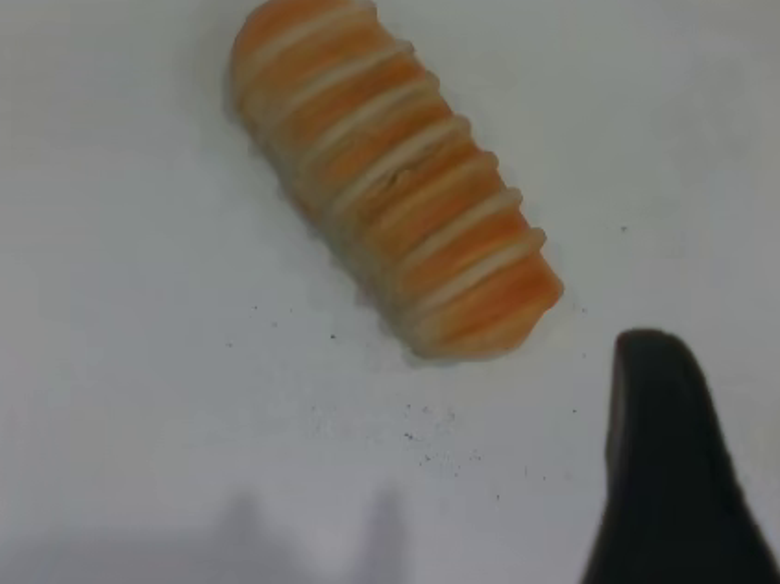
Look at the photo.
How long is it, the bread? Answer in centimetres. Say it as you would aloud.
twelve centimetres

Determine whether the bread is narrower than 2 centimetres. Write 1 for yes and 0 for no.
0

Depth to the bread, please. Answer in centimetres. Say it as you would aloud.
thirty-one centimetres

